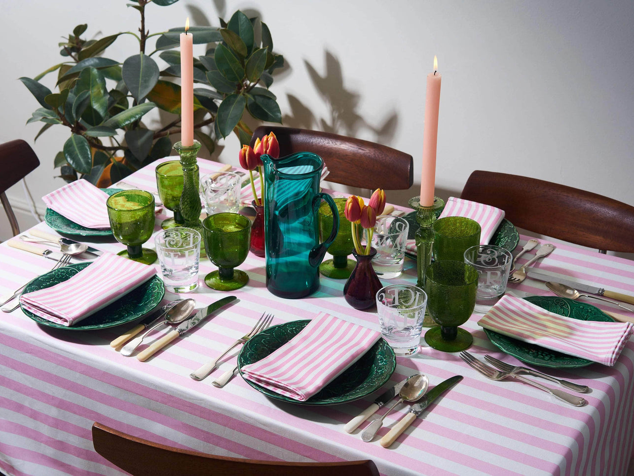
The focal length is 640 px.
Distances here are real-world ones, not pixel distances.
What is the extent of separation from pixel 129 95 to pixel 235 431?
1.84 meters

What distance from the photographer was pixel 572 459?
0.83 meters

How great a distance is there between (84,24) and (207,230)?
1704 millimetres

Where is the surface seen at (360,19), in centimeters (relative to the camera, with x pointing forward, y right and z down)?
(212, 14, -73)

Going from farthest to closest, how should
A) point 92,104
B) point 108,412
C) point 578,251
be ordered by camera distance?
1. point 92,104
2. point 578,251
3. point 108,412

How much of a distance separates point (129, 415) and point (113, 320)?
0.16 m

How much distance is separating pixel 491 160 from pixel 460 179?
0.13m

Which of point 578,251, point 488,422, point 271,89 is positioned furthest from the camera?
point 271,89

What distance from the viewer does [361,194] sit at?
7.77 feet

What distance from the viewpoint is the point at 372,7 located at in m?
2.08

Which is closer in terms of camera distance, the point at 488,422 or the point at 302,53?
the point at 488,422

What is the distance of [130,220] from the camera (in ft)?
4.02

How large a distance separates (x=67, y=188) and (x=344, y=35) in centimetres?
113

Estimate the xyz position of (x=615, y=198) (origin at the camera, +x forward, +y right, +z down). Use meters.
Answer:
(1.93, 0.90, -0.12)

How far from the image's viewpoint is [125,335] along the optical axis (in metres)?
1.04

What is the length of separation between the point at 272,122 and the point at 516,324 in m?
1.50

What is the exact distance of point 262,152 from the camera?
4.08 ft

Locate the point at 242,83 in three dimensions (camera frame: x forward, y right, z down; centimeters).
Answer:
(213, -25, -51)

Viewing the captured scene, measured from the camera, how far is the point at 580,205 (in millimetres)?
1514

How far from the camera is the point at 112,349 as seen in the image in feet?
3.35

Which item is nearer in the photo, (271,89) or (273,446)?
(273,446)

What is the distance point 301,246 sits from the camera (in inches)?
44.2

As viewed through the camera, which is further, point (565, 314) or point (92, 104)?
point (92, 104)
